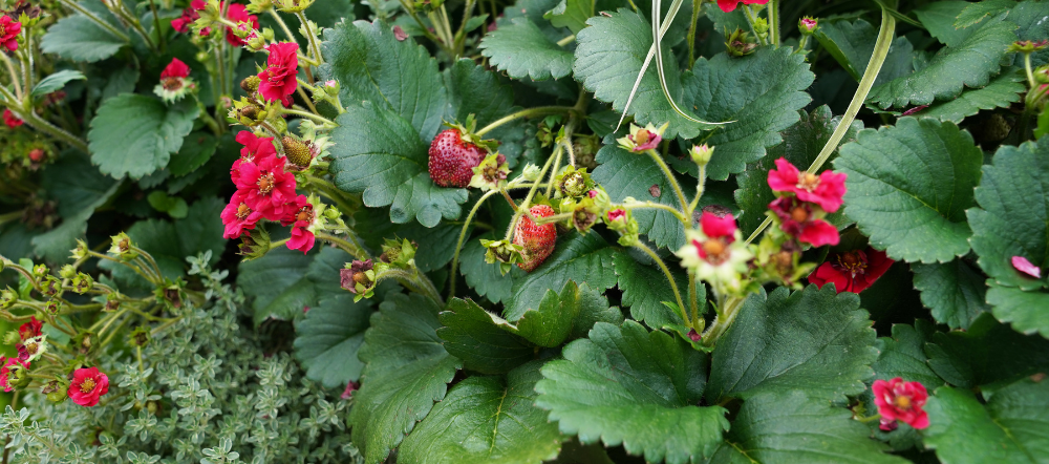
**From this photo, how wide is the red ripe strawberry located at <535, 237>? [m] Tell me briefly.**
Maybe 0.017 meters.

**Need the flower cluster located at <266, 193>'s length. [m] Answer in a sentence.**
I'd say 0.051 meters.

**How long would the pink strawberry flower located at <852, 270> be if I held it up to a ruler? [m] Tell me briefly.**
close to 0.035 meters

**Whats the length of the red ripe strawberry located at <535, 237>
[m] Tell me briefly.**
Looks like 0.027 meters.

